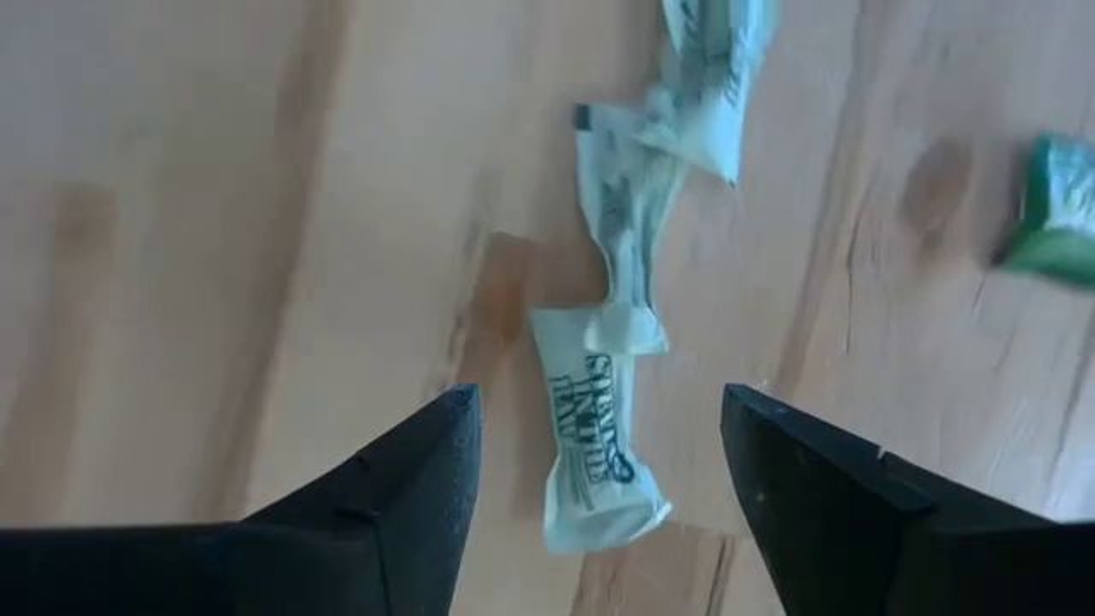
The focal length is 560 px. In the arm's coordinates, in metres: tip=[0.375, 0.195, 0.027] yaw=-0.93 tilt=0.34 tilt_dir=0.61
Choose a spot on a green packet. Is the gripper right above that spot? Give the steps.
Green packet: pixel (1051, 248)
Going straight down, the gripper lands at: (597, 382)
Offset right in the picture ≈ 0.117 m
Offset up in the picture ≈ 0.033 m
Picture right, in the arm's axes = (cos(yaw), sin(yaw)) = (cos(-0.93), sin(-0.93)) = (0.598, -0.802)
Picture up, in the arm's axes = (-sin(yaw), cos(yaw)) = (0.802, 0.598)
Move = offset right × picture right + offset up × picture up = 0.117 × (0.598, -0.802) + 0.033 × (0.802, 0.598) = (0.096, -0.074) m
Goal = tip + move = (0.375, 0.195) + (0.096, -0.074) = (0.471, 0.121) m
Length of the move = √(0.096² + (-0.074)²) = 0.121 m
Lined up (within 0.02 m)? 0.121 ≥ 0.02, so no
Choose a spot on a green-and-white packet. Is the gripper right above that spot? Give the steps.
Green-and-white packet: pixel (606, 505)
Going straight down, the gripper lands at: (597, 382)
Offset right in the picture ≈ 0.002 m
Offset up in the picture ≈ -0.031 m
Picture right, in the arm's axes = (cos(yaw), sin(yaw)) = (cos(-0.93), sin(-0.93)) = (0.598, -0.802)
Picture up, in the arm's axes = (-sin(yaw), cos(yaw)) = (0.802, 0.598)
Move = offset right × picture right + offset up × picture up = 0.002 × (0.598, -0.802) + (-0.031) × (0.802, 0.598) = (-0.024, -0.020) m
Goal = tip + move = (0.375, 0.195) + (-0.024, -0.020) = (0.351, 0.175) m
Length of the move = √((-0.024)² + (-0.020)²) = 0.031 m
Lined up (within 0.02 m)? 0.031 ≥ 0.02, so no
